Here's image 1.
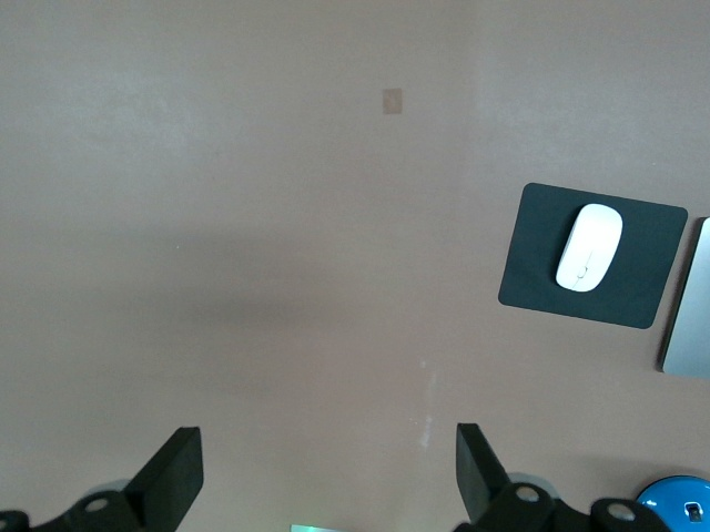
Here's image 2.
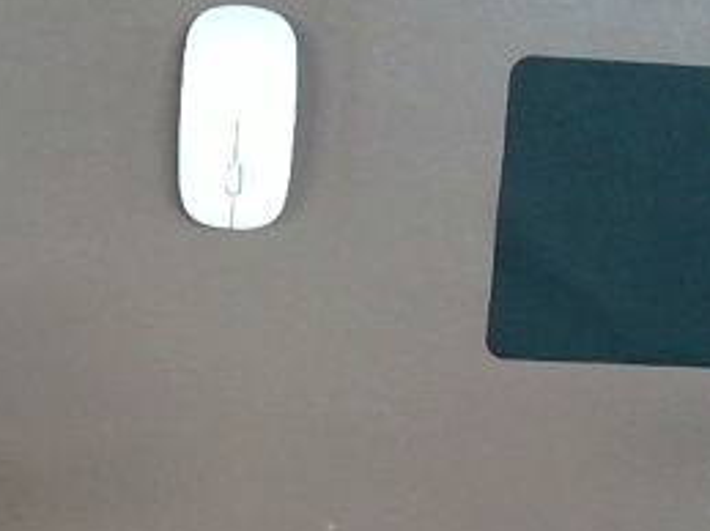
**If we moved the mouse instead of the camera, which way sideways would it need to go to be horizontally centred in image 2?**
right

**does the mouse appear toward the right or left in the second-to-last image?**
right

